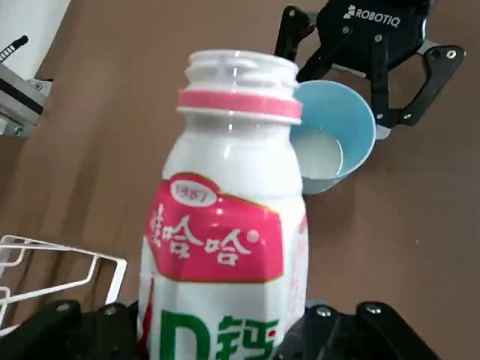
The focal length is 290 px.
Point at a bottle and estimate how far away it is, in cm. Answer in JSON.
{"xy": [226, 247], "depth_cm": 7.6}
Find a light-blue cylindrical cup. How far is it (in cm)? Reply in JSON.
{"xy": [334, 139], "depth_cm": 25.9}
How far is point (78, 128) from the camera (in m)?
0.329
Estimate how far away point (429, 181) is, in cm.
26.2
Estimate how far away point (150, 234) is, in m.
0.085
